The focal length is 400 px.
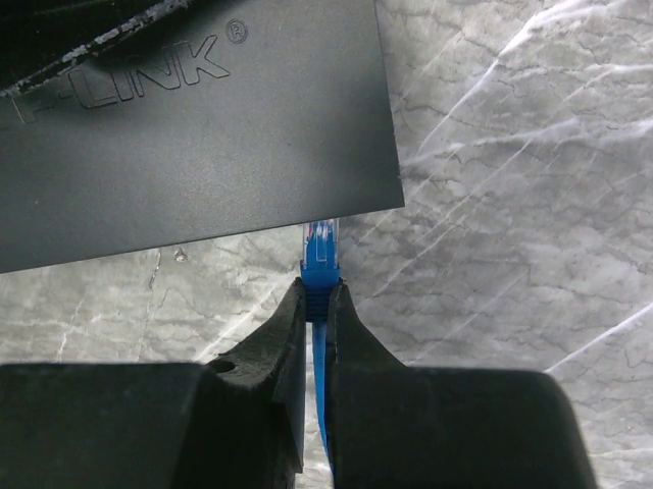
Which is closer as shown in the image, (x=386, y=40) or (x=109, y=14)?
(x=109, y=14)

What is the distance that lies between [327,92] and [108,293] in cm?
12.6

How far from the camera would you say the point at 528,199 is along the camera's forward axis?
5.35 inches

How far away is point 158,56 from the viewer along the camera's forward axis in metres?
0.105

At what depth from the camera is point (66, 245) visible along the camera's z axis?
0.127 meters

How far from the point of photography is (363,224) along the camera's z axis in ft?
0.475

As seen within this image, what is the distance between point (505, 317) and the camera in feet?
0.506

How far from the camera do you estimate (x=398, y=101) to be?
12.7 centimetres

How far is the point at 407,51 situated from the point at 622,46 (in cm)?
6.2

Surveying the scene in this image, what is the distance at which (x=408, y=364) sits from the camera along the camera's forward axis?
16.7 cm

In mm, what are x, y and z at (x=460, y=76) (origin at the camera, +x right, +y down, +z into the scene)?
(39, -51, 123)

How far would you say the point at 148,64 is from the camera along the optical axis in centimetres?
10.6

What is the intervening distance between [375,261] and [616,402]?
0.119m

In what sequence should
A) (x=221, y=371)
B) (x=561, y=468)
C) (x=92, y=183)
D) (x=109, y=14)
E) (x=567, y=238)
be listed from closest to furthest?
(x=561, y=468) < (x=221, y=371) < (x=109, y=14) < (x=92, y=183) < (x=567, y=238)

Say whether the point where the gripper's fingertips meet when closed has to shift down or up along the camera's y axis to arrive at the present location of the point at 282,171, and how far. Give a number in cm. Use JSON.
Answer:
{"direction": "up", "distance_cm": 3.8}

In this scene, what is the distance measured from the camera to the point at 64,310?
17.2 centimetres

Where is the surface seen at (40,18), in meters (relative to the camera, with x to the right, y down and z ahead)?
(-0.064, -0.049, 0.086)

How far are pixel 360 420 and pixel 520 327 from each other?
0.473 feet

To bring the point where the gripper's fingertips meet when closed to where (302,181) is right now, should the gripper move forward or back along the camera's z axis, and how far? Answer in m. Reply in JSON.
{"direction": "back", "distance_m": 0.035}

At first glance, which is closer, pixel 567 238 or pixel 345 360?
pixel 345 360

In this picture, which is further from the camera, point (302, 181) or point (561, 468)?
point (302, 181)

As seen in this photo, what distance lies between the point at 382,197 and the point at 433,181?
0.030 m

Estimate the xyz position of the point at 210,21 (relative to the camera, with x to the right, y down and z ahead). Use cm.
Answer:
(-3.2, -5.6, 10.2)

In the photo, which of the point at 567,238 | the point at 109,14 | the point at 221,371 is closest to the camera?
the point at 221,371

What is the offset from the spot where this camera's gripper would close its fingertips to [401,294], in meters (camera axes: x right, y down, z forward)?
(0.031, 0.002, 0.005)

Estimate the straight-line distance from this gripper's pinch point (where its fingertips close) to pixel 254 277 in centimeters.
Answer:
2.7

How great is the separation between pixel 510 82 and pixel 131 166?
0.117 m
